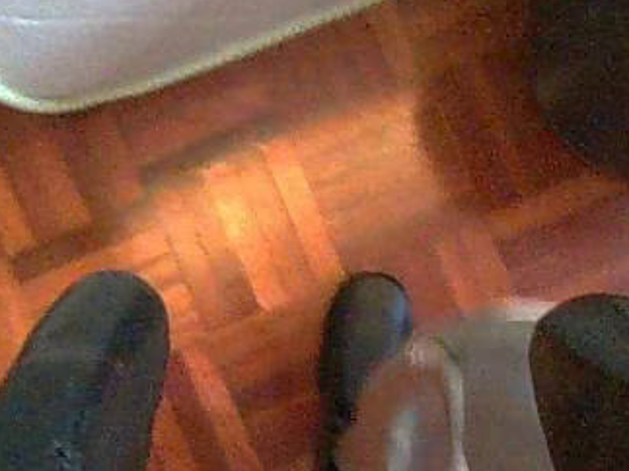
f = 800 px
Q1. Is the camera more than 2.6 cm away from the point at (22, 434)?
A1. yes

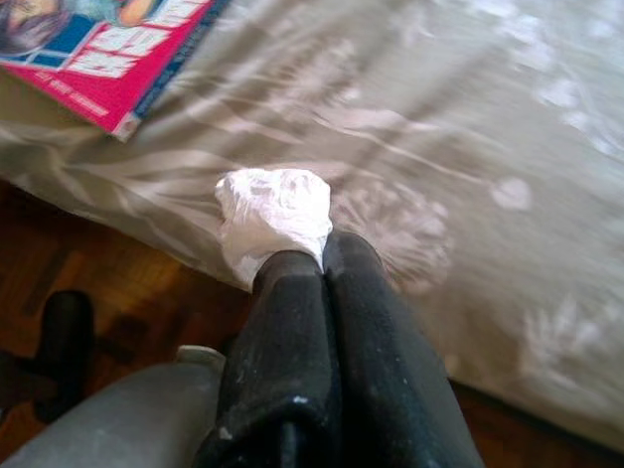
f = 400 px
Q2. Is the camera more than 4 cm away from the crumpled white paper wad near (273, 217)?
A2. yes

